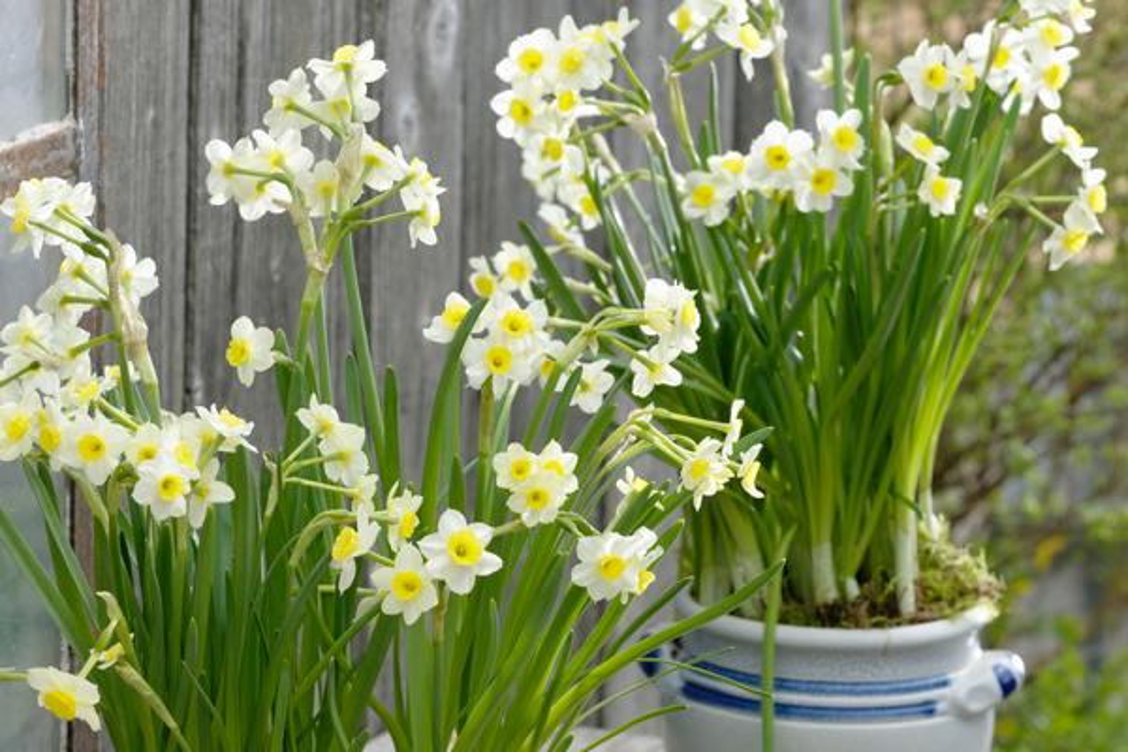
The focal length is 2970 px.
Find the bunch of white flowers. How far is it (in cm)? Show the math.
Pixel: (549, 356)
Edges: (433, 318), (694, 348)
Apparent span = √((694 − 433)² + (348 − 318)²) = 263 px
Physical span ≈ 10.3 cm
Distance from the camera = focal length × physical span ÷ apparent span = 2970 × 10.3 ÷ 263 = 116.3 cm
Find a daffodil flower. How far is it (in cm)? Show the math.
Pixel: (615, 564)
Edges: (572, 578), (660, 549)
Apparent span = √((660 − 572)² + (578 − 549)²) = 93 px
Physical span ≈ 3.5 cm
Distance from the camera = focal length × physical span ÷ apparent span = 2970 × 3.5 ÷ 93 = 111.8 cm
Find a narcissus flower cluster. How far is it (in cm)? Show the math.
Pixel: (311, 177)
Edges: (209, 141), (438, 181)
Apparent span = √((438 − 209)² + (181 − 141)²) = 232 px
Physical span ≈ 9.0 cm
Distance from the camera = focal length × physical span ÷ apparent span = 2970 × 9.0 ÷ 232 = 115.2 cm
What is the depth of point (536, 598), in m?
1.171
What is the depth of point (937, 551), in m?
1.458
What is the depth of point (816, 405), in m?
1.396
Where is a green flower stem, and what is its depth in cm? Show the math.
Pixel: (309, 309)
Edges: (297, 361), (318, 264)
Apparent span = √((318 − 297)² + (361 − 264)²) = 99 px
Physical span ≈ 3.9 cm
Distance from the camera = focal length × physical span ÷ apparent span = 2970 × 3.9 ÷ 99 = 117.0 cm
